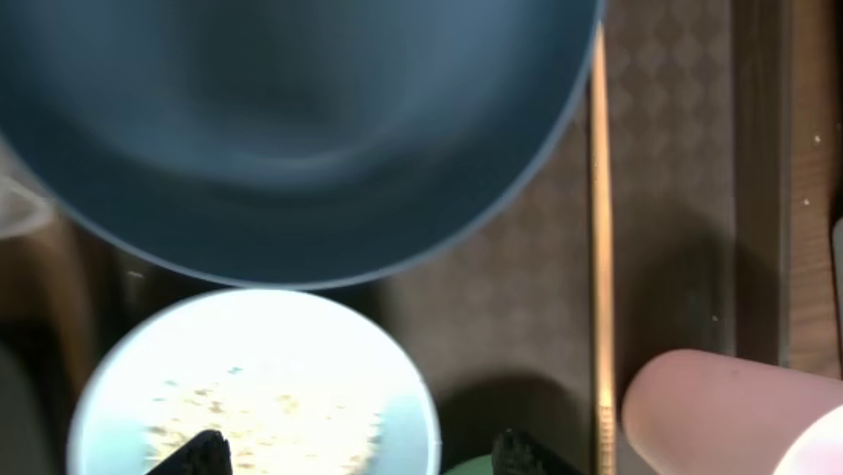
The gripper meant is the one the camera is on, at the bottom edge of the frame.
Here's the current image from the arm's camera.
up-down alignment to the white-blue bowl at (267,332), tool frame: down by 0.035 meters
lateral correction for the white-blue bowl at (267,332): left by 0.036 meters
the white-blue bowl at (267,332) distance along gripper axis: 0.099 meters
